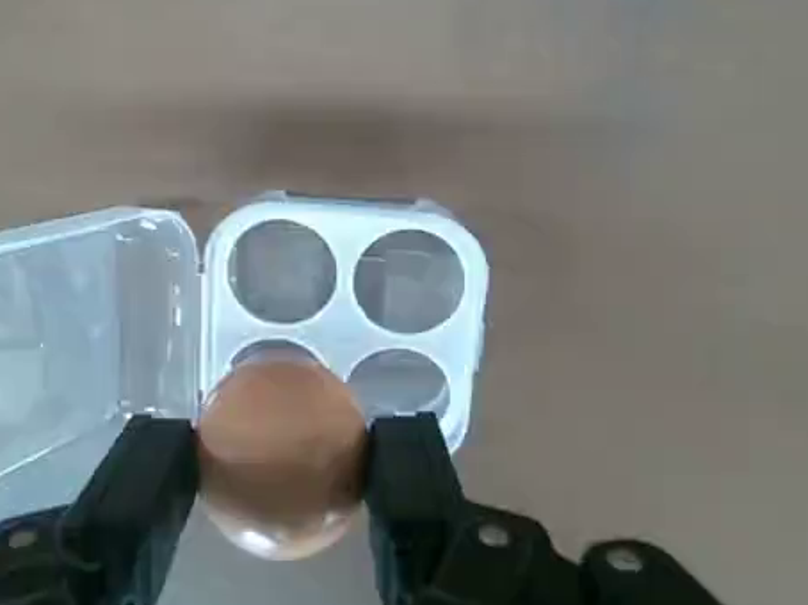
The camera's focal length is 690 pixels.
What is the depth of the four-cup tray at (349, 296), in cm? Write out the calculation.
Real size ~ 10.5 cm
Edges: (202, 286), (483, 334)
Apparent size = sqrt((483 - 202)**2 + (334 - 286)**2) = 285 px
Distance = focal length * real size / apparent size = 690 * 10.5 / 285 = 25.4 cm
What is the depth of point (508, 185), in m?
0.273
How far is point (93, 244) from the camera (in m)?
0.236
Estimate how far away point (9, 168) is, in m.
0.278
